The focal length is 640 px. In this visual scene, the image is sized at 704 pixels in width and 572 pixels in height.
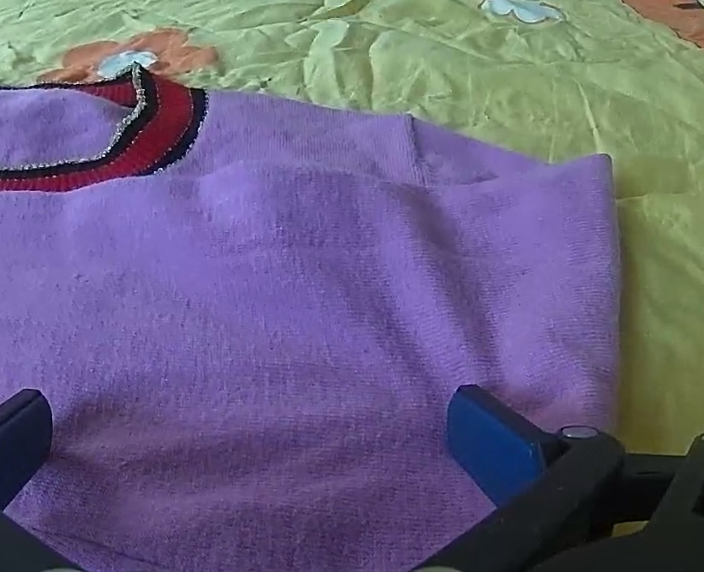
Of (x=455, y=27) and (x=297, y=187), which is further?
(x=455, y=27)

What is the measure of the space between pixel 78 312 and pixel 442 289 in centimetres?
10.2

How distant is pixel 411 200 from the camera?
0.208 meters

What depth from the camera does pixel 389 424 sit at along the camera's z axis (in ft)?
0.485

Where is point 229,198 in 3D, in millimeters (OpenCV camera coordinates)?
(-41, -29, 210)

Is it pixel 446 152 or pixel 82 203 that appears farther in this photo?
pixel 446 152

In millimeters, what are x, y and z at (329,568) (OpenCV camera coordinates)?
(-3, 58, 123)

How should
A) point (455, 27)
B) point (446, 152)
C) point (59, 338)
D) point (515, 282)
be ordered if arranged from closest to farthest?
1. point (59, 338)
2. point (515, 282)
3. point (446, 152)
4. point (455, 27)

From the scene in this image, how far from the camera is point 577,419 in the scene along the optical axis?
0.477ft

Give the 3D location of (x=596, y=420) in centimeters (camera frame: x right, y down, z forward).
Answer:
(6.0, 3.2, 14.5)

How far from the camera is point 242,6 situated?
38.5 cm

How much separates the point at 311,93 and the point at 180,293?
0.497 feet

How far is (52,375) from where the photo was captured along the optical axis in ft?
0.489

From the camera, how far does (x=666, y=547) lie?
6.2 centimetres

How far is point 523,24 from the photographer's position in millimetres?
381

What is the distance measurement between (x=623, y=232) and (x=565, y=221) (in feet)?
0.122

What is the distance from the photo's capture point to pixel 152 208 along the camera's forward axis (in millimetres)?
203

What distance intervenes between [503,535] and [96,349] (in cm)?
12.2

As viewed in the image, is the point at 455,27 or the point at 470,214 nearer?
the point at 470,214

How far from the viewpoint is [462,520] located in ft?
0.429

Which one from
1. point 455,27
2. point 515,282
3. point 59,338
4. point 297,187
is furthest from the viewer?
point 455,27

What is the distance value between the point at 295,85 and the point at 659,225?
0.586 feet

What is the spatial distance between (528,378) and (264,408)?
6.6 centimetres
